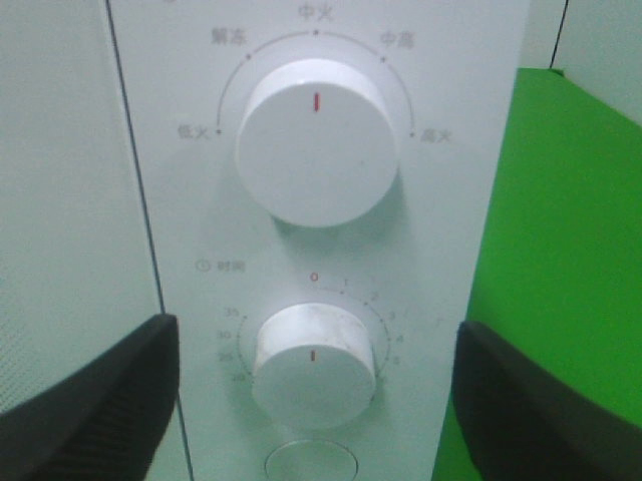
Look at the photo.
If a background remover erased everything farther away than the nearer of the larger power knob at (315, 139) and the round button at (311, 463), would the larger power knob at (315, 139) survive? yes
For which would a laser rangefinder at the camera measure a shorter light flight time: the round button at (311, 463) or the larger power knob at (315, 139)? the larger power knob
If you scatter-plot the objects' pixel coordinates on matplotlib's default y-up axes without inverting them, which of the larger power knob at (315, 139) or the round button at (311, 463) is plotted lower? the larger power knob
